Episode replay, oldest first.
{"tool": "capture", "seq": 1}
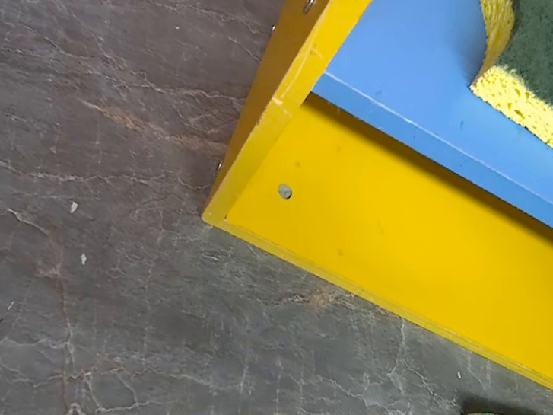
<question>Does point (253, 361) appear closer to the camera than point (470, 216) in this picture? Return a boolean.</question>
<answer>True</answer>
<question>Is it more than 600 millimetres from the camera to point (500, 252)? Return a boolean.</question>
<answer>False</answer>
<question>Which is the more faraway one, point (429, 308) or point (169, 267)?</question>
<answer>Point (429, 308).</answer>
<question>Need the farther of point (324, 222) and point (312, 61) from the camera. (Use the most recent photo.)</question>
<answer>Point (324, 222).</answer>
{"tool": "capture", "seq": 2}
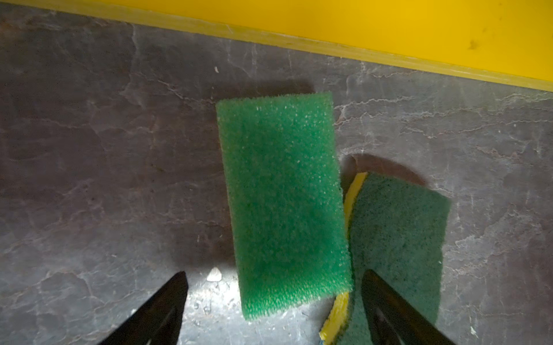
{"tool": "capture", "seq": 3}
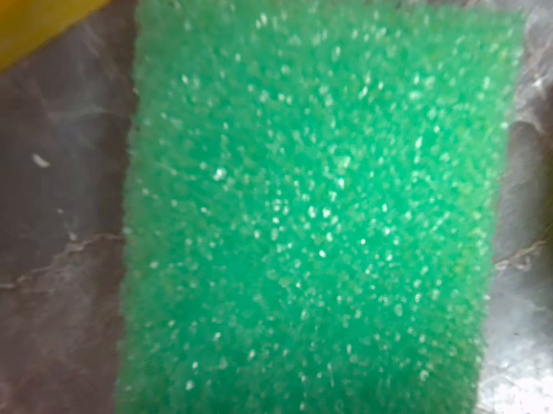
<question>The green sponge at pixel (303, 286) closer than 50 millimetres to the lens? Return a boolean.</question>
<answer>False</answer>
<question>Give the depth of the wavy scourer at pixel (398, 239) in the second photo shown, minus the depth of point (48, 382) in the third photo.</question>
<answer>22 millimetres.</answer>
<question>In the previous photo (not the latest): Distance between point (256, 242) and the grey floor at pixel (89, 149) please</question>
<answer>~106 millimetres.</answer>
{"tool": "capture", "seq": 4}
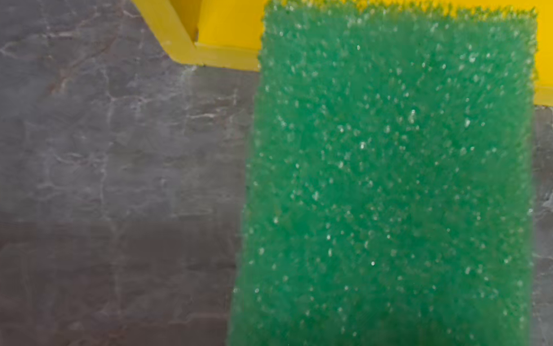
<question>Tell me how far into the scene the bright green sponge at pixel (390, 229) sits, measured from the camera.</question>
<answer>~74 millimetres.</answer>
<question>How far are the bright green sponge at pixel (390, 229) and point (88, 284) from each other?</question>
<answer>~107 millimetres.</answer>
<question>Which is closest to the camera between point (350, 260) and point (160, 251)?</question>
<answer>Point (350, 260).</answer>
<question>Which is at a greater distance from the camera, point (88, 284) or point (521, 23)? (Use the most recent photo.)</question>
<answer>Point (88, 284).</answer>
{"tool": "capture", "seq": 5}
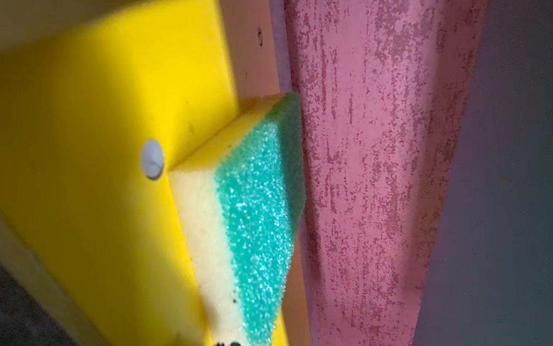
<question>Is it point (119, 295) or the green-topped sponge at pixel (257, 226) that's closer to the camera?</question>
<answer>Point (119, 295).</answer>
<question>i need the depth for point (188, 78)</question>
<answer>~89 millimetres.</answer>
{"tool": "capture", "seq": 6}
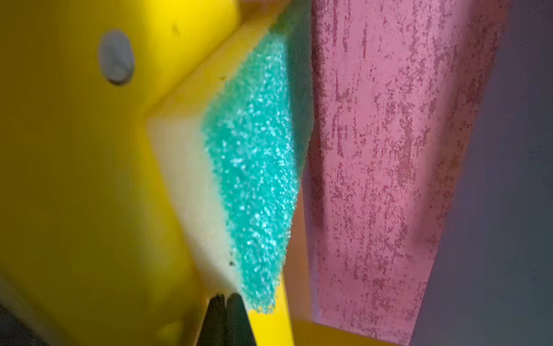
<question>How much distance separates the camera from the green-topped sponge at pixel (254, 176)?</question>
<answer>~88 millimetres.</answer>
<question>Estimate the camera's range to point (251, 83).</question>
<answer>~81 millimetres.</answer>
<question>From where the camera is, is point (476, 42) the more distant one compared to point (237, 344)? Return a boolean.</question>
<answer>True</answer>
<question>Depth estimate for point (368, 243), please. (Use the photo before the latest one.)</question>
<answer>~489 millimetres.</answer>
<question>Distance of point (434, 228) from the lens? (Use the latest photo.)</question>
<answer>~503 millimetres.</answer>
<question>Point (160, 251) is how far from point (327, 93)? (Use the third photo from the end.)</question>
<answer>~84 millimetres.</answer>
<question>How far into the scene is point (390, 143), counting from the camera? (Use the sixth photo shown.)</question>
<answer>~422 millimetres.</answer>
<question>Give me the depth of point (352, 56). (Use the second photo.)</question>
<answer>~137 millimetres.</answer>
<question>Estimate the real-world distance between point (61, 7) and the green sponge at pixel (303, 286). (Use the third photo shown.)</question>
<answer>~74 millimetres.</answer>
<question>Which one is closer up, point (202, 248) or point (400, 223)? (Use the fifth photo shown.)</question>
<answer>Point (202, 248).</answer>
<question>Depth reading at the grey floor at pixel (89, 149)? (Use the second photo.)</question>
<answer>~110 millimetres.</answer>
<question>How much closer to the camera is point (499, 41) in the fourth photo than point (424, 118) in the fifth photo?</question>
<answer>298 millimetres.</answer>
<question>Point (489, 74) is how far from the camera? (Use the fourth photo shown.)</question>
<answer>~78 millimetres.</answer>
